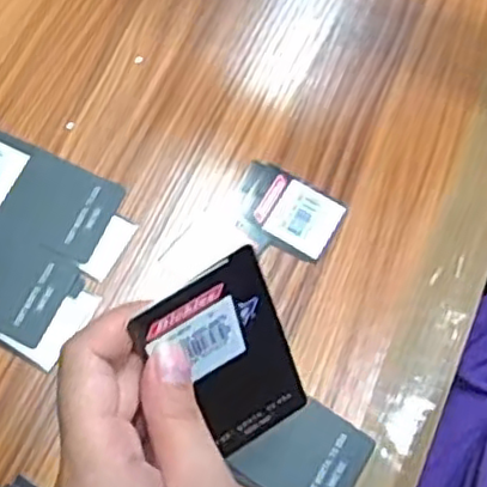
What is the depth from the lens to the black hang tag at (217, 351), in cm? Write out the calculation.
Edge pixels: (187, 284), (278, 425)
Real size across the view ≈ 6.2 cm
Size in pixels = sqrt((278 - 187)^2 + (425 - 284)^2) = 168 px
Focal length ≈ 750 px
Distance from the camera = focal length * real size / size in pixels = 750 * 6.2 / 168 = 27.7 cm
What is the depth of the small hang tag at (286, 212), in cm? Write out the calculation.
Edge pixels: (239, 190), (332, 240)
Real size across the view ≈ 5.7 cm
Size in pixels = sqrt((332 - 239)^2 + (240 - 190)^2) = 106 px
Distance from the camera = focal length * real size / size in pixels = 750 * 5.7 / 106 = 40.3 cm
